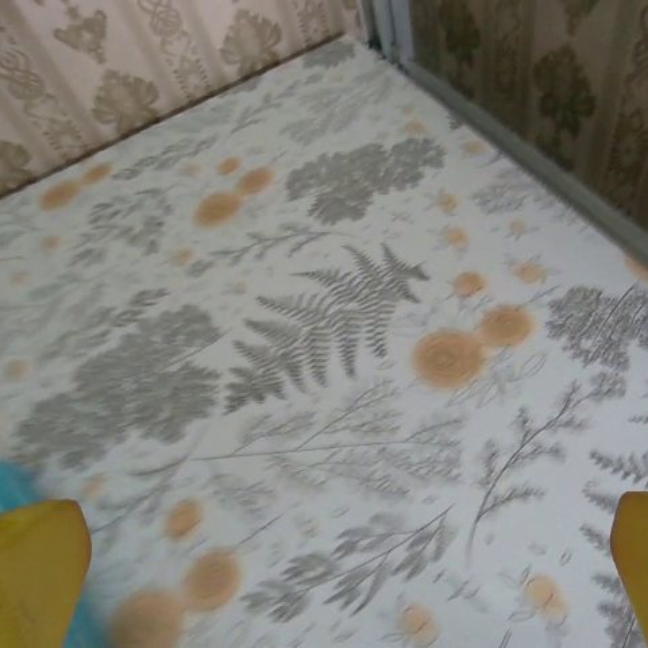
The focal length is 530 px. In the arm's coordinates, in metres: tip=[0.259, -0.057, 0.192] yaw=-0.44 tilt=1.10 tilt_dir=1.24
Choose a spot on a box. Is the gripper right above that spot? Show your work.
Box: pixel (0, 489)
Spot straight below the gripper: (438, 640)
Gap right in the image ~ -0.240 m
Gap up in the image ~ 0.082 m
Image right, in the arm's axes = (cos(yaw), sin(yaw)) = (cos(-0.44), sin(-0.44)) = (0.905, -0.426)
Image up, in the arm's axes = (-sin(yaw), cos(yaw)) = (0.426, 0.905)
Move = gap right * image right + gap up * image up = -0.240 * (0.905, -0.426) + 0.082 * (0.426, 0.905) = (-0.182, 0.176) m
Target = tip + move = (0.259, -0.057) + (-0.182, 0.176) = (0.077, 0.119) m
Length of the move = sqrt((-0.182)**2 + 0.176**2) = 0.253 m
Lined up (within 0.02 m)? 0.253 >= 0.02, so no
